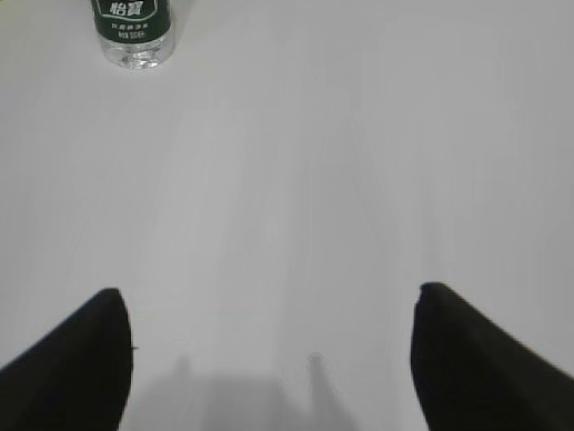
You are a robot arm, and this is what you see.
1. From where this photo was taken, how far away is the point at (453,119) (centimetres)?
I'd say 41.6 cm.
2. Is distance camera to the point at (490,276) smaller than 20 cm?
No.
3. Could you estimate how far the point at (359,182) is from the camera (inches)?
About 14.7 in.
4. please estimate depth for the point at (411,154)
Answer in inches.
15.4 in or so.
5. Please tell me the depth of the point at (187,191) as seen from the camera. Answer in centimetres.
36.2 cm or so.
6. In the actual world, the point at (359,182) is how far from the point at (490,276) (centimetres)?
The distance is about 10.3 cm.
